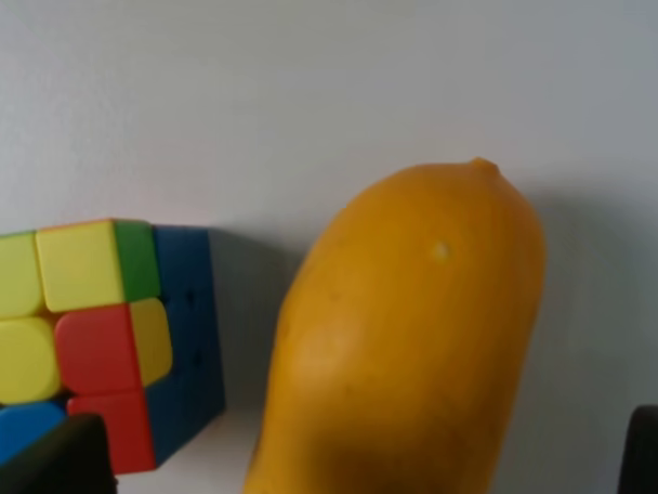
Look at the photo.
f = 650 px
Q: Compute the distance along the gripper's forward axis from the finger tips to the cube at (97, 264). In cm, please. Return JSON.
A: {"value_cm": 3}
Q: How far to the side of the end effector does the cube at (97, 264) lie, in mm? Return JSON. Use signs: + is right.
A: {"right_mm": -57}
